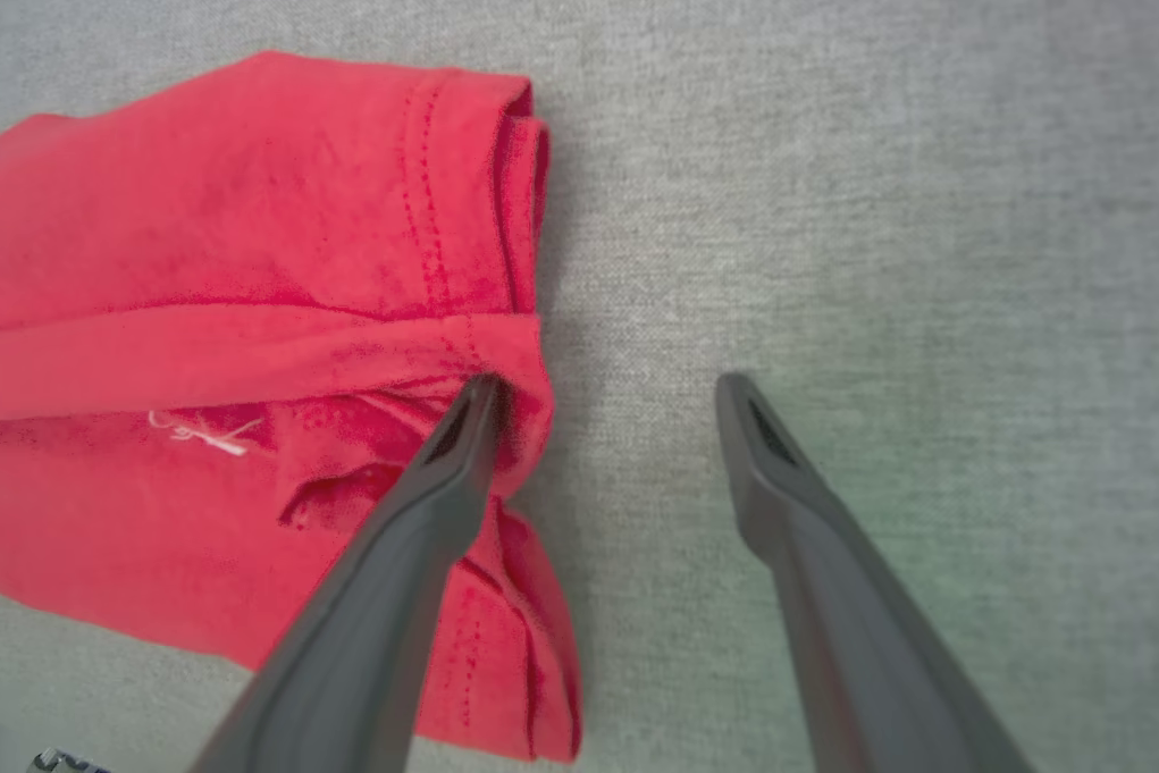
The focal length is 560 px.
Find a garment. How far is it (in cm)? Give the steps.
Position in the image: (158, 297)
Opposite edges: (229, 66), (229, 658)
Span in pixels = 658 - 66 = 592 px
True span ≈ 13.7 cm
Distance = focal length * true span / span in pixels = 560 * 13.7 / 592 = 13.0 cm
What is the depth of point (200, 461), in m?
0.133
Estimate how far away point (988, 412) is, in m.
0.093
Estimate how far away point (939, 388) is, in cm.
9.5
